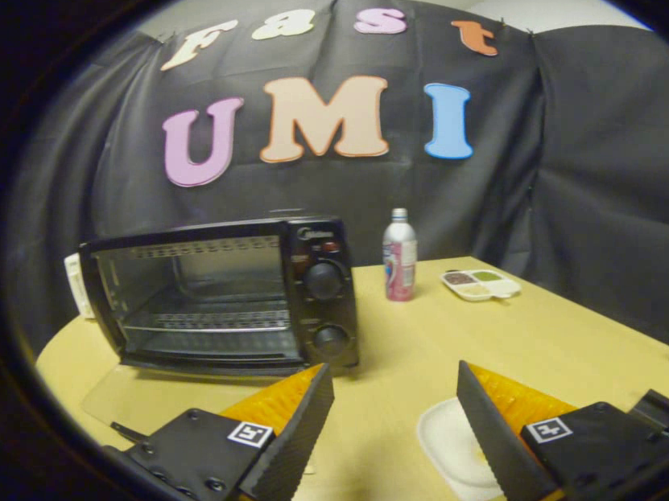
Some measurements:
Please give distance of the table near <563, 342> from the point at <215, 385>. Around 487 mm
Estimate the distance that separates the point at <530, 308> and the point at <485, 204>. Around 512 mm
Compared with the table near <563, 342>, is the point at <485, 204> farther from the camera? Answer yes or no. Yes
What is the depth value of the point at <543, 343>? Around 265 mm
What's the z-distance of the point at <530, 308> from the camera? Around 375 mm
